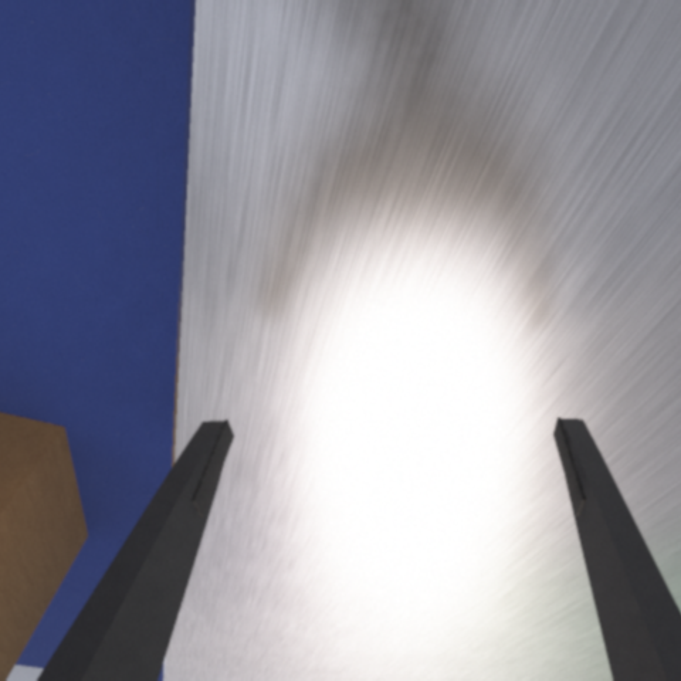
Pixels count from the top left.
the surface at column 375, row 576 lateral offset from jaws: 18mm to the left
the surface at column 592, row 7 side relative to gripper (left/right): right
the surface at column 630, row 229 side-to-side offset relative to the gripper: 71mm to the right
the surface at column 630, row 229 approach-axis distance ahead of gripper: 24mm
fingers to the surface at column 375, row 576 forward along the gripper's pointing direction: 40mm
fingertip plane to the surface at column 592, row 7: 22mm
